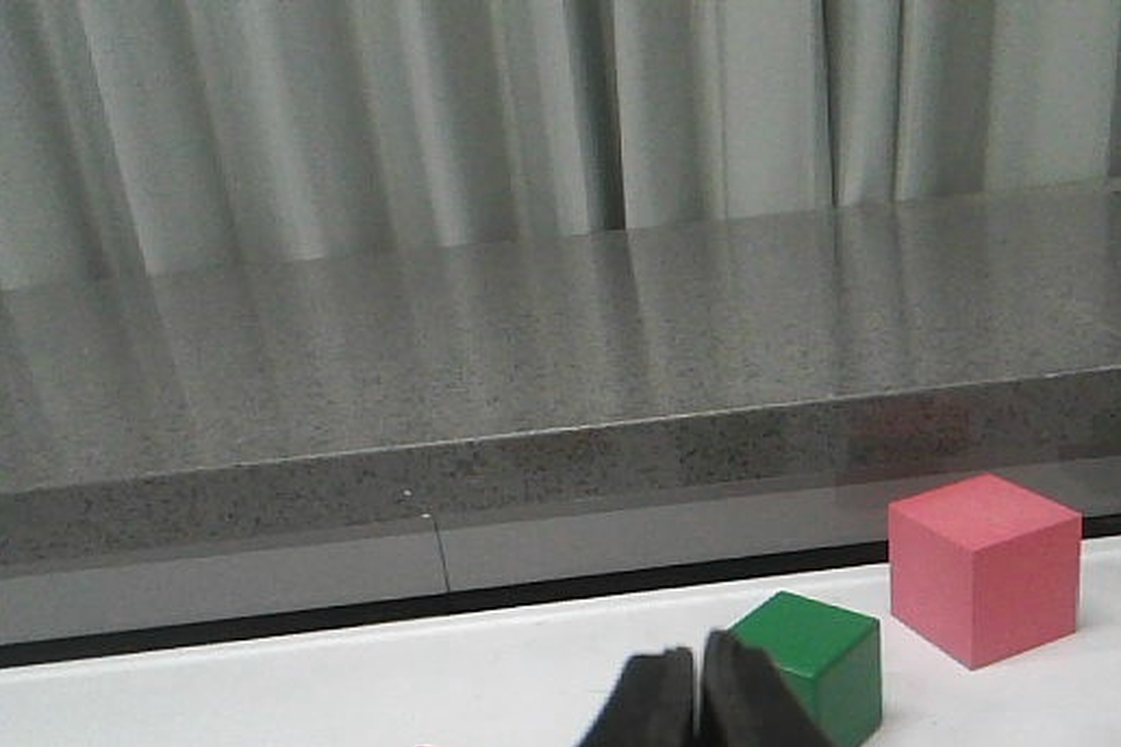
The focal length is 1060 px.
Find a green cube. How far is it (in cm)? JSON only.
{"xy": [826, 650], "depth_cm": 40.3}
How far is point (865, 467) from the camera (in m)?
0.544
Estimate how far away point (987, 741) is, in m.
0.424
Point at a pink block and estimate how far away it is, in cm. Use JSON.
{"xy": [985, 552], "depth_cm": 44.9}
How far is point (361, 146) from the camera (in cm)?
109.4
